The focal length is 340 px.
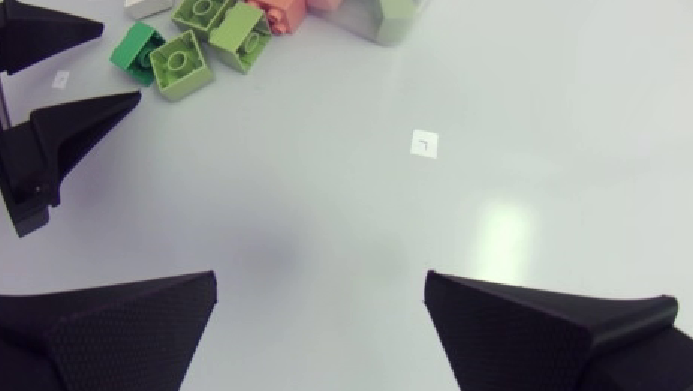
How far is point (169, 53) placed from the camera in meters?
0.178

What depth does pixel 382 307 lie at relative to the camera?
0.190 metres

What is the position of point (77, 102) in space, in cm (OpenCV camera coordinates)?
(-13.6, -4.7, 12.8)

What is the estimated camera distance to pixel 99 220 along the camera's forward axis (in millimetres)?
186

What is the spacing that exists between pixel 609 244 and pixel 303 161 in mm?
232

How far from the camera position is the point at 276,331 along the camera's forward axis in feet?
0.613

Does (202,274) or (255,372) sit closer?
(202,274)

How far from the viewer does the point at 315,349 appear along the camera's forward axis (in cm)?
18.7

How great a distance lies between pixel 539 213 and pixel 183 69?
0.240 meters

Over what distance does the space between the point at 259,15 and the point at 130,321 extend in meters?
0.170

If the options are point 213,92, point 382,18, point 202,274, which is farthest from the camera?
point 213,92

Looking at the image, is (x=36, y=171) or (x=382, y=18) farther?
(x=382, y=18)

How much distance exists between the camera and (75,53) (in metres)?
0.193

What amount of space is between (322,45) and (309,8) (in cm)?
2.7

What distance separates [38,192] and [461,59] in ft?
0.822

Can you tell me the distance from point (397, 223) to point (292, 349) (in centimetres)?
9.7

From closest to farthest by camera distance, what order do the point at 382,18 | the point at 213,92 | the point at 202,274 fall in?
the point at 202,274 → the point at 382,18 → the point at 213,92

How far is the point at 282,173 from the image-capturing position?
0.634ft

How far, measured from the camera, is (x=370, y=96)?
7.80 inches

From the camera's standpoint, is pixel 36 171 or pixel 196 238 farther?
pixel 196 238

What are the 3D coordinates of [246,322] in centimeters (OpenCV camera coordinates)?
(-5.9, 7.6, 18.6)

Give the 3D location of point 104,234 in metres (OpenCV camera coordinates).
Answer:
(-0.162, 0.027, 0.186)

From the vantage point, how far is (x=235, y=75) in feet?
0.643
